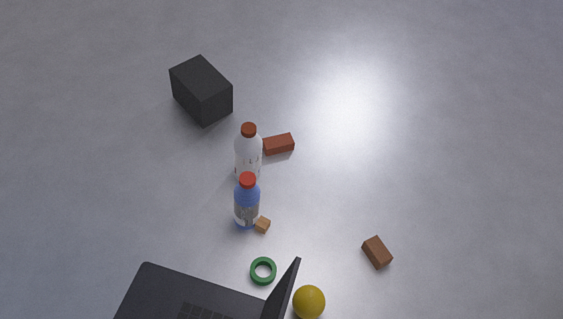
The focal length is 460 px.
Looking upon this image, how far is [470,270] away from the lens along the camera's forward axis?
90.2 centimetres

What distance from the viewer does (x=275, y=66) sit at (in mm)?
1190

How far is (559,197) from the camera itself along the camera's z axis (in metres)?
1.020

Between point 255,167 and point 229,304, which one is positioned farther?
point 255,167

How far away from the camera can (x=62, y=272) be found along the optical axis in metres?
0.836

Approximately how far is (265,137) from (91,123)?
1.288 feet

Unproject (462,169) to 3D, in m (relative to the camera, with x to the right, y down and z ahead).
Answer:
(0.409, 0.022, 1.044)

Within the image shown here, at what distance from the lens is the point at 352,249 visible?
0.908 metres

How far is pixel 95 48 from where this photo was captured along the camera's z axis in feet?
3.854

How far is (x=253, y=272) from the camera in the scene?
845 millimetres

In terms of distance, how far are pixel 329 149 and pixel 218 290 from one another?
0.402m

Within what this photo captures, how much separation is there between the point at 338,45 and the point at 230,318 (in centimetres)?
77.9

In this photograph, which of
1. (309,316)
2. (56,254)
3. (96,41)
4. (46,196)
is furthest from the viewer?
(96,41)

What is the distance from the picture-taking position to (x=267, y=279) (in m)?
0.839

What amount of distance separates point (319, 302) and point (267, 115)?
47.1 cm

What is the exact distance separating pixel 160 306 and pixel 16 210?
356 mm

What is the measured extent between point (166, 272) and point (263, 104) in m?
0.465

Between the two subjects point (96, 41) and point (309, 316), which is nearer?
point (309, 316)

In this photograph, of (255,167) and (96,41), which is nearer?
(255,167)

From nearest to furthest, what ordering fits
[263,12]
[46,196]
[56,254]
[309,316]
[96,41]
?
[309,316] < [56,254] < [46,196] < [96,41] < [263,12]

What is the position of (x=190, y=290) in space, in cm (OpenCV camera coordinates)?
(-16.3, 23.3, 82.3)

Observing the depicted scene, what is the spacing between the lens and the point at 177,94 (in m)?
1.065

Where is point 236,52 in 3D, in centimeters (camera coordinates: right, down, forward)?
(-11.7, -28.0, 120.9)
